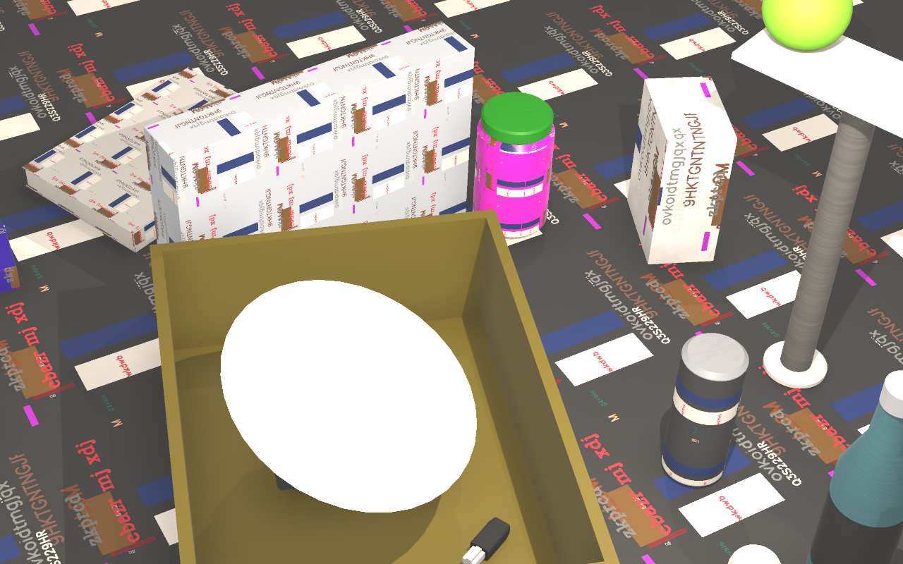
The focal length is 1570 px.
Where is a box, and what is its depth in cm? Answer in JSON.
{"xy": [681, 169], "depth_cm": 143.6}
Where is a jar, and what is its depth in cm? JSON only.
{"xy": [514, 161], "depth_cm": 146.4}
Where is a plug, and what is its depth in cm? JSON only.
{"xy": [487, 541], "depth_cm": 123.4}
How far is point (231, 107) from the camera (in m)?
1.340
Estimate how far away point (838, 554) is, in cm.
116.5
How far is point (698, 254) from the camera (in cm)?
151.0
